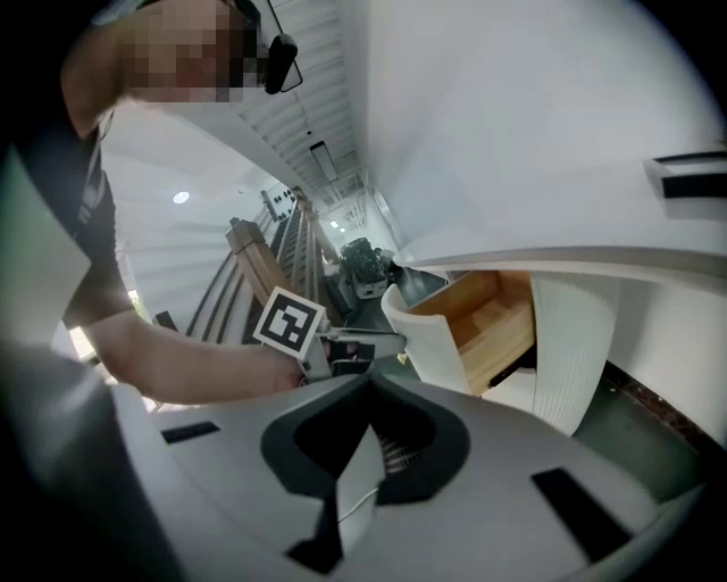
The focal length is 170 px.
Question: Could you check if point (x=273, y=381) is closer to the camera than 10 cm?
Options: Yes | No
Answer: No

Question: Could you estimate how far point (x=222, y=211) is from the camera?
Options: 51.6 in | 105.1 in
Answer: 105.1 in

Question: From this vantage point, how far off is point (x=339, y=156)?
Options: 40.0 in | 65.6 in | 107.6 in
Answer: 107.6 in

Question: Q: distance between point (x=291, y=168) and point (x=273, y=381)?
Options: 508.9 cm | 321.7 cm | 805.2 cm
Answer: 321.7 cm

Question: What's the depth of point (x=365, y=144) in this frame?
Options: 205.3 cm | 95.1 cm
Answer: 205.3 cm

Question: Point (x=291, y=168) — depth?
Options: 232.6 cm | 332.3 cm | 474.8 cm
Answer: 232.6 cm

